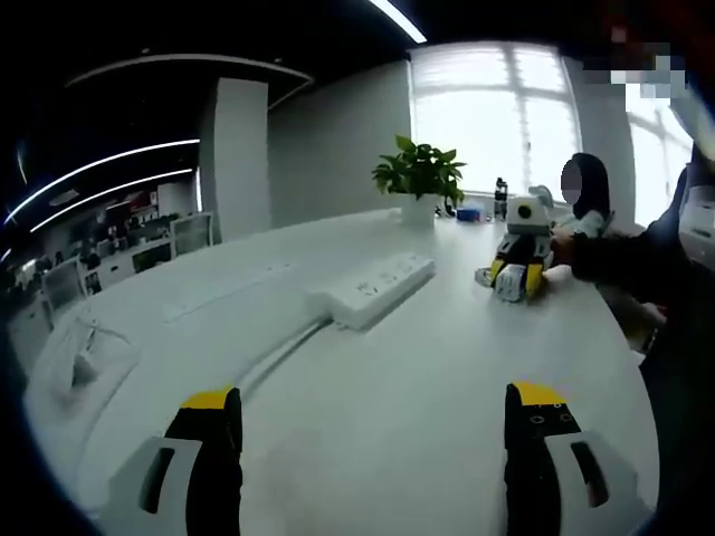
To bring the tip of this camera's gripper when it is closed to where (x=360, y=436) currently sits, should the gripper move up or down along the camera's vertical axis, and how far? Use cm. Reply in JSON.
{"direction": "down", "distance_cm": 4.9}

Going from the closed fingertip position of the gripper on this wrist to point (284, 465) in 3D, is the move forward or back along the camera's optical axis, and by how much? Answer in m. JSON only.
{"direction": "back", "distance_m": 0.022}

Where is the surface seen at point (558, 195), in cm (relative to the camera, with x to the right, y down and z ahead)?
(178.8, -79.3, 157.7)

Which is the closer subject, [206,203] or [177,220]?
[177,220]

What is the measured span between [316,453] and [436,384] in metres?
0.102

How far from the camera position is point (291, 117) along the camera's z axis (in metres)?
2.778

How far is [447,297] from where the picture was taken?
30.6cm

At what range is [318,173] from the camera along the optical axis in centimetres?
284.0

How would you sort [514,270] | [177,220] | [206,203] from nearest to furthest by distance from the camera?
[514,270] < [177,220] < [206,203]

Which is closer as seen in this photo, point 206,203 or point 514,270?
point 514,270

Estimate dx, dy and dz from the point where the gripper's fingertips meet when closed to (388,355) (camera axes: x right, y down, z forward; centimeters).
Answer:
(2.1, 1.7, 8.0)

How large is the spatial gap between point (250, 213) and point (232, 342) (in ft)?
9.631

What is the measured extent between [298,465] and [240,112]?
135.37 inches

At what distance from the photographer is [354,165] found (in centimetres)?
255.2

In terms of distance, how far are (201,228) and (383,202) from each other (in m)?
1.882

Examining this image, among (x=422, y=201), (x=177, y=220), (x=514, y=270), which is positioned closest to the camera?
(x=514, y=270)

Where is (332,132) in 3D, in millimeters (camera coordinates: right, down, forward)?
(-448, -1873, 2546)

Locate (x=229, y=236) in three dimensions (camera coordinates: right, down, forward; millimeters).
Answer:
(-1665, -532, 2466)

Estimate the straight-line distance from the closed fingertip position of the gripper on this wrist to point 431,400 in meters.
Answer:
0.067

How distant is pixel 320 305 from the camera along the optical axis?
26.1 centimetres

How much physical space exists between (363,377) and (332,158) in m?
3.000

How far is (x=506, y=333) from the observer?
8.58 inches

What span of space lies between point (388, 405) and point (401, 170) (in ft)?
2.981

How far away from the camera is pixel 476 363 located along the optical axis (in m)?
0.183

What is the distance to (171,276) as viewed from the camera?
45.6 cm

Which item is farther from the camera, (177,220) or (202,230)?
(202,230)

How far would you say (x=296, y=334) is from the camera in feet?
0.774
